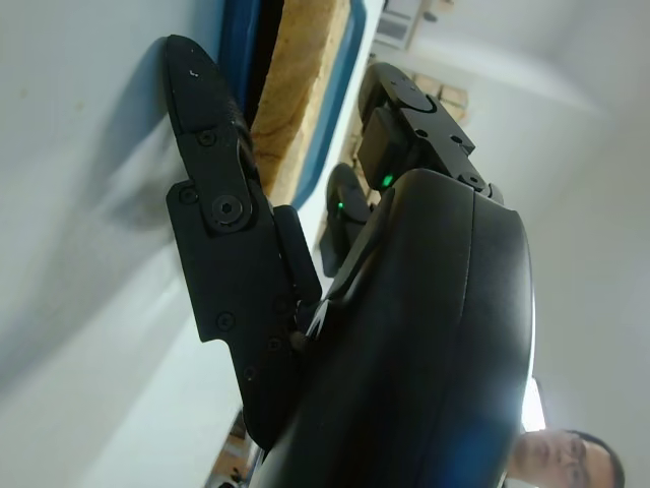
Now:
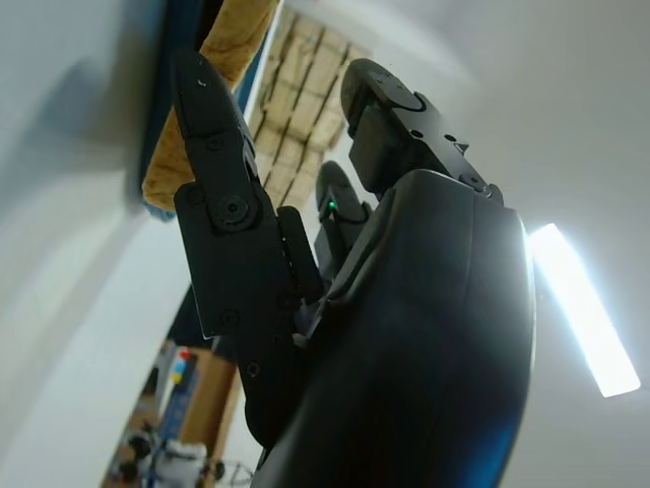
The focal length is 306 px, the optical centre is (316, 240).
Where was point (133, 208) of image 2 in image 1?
hidden
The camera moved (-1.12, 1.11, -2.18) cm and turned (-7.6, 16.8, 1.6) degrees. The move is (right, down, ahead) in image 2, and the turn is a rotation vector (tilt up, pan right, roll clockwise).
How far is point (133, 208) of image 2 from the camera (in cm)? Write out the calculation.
Same point in image 1: hidden, so can't triangulate
Depth ≈ 15.8 cm
